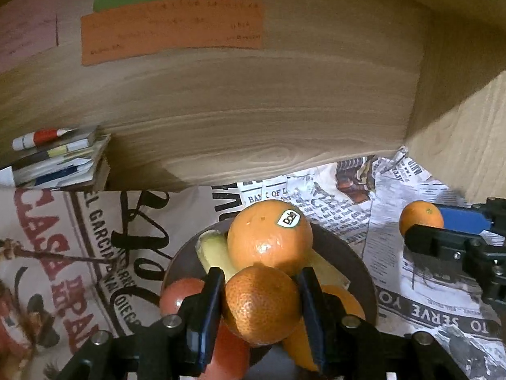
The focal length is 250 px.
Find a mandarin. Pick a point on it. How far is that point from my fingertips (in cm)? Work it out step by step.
Where the fingertips would meet: at (262, 275), depth ≈ 13.1 cm
Mandarin: at (261, 310), depth ≈ 9.3 cm
Forward = object depth - fingertip depth = 9.3 - 13.1 = -3.8 cm
Right of the fingertips ≈ 0.0 cm
Down from the fingertips ≈ 0.5 cm
Distance = √(forward² + right² + down²) = √((-3.8)² + 0.0² + 0.5²) = 3.8 cm
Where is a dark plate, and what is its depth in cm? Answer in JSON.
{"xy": [358, 274], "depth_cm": 22.8}
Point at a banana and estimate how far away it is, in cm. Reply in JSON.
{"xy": [214, 260], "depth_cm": 20.9}
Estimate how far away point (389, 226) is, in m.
0.315
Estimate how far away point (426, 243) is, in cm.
12.7
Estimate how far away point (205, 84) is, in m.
0.253
